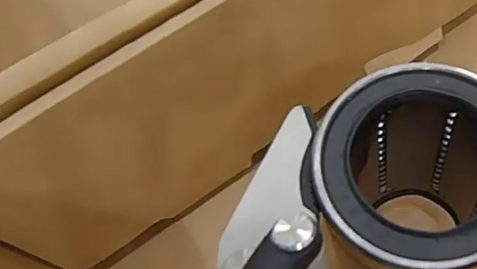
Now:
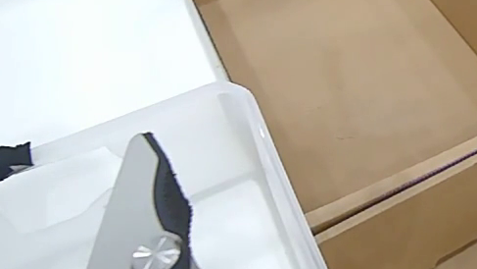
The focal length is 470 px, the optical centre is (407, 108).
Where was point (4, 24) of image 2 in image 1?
out of view
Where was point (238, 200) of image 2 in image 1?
out of view
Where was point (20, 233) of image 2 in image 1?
out of view
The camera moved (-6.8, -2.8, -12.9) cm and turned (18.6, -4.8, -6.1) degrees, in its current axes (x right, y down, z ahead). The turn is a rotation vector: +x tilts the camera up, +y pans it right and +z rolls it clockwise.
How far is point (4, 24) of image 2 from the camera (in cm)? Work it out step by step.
Match in image 1: out of view, so can't triangulate
Estimated depth: about 41.4 cm
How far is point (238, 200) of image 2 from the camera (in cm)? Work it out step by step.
Match in image 1: out of view, so can't triangulate
Estimated depth: about 32.8 cm
